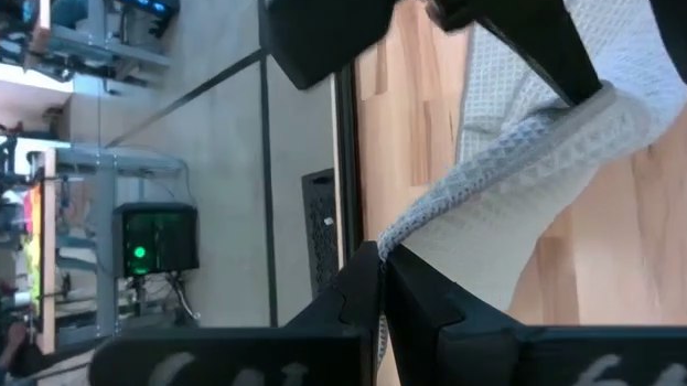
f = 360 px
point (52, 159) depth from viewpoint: 220 centimetres
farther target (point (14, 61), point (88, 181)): point (14, 61)
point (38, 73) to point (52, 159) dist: 141 centimetres
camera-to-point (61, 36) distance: 253 centimetres
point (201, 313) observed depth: 256 centimetres
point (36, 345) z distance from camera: 221 centimetres
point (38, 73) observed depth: 303 centimetres
